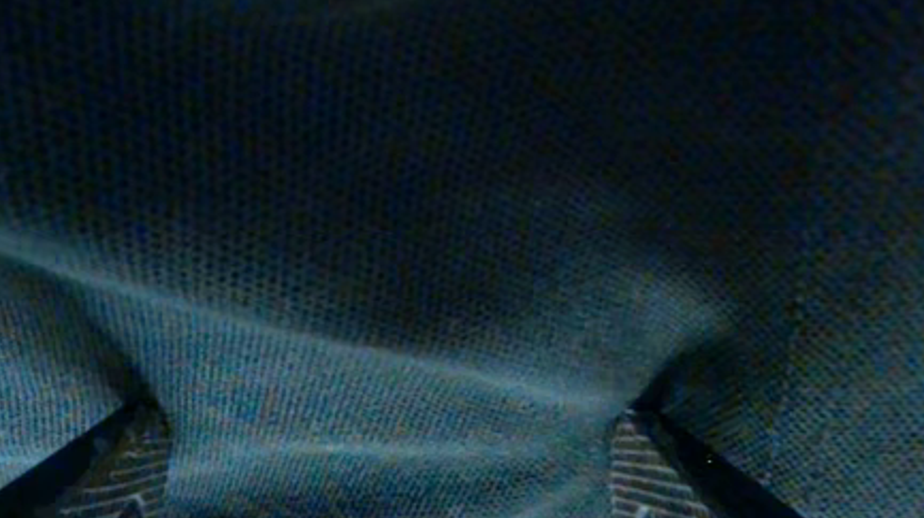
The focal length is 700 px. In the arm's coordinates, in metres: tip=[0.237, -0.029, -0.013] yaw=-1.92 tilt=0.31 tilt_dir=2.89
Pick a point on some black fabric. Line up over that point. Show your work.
Black fabric: at (376, 131)
Where the gripper would land: (388, 430)
Error right in the image: about -0.001 m
Error up in the image: about 0.047 m
Image right, in the arm's axes = (cos(yaw), sin(yaw)) = (cos(-1.92), sin(-1.92)) = (-0.342, -0.940)
Image up, in the arm's axes = (-sin(yaw), cos(yaw)) = (0.940, -0.342)
Move = error right * image right + error up * image up = -0.001 * (-0.342, -0.940) + 0.047 * (0.940, -0.342) = (0.045, -0.015) m
Goal = tip + move = (0.237, -0.029) + (0.045, -0.015) = (0.282, -0.044) m
Distance to move = sqrt(0.045^2 + (-0.015)^2) = 0.047 m
Lined up already (within 0.02 m)? 0.047 >= 0.02, so no
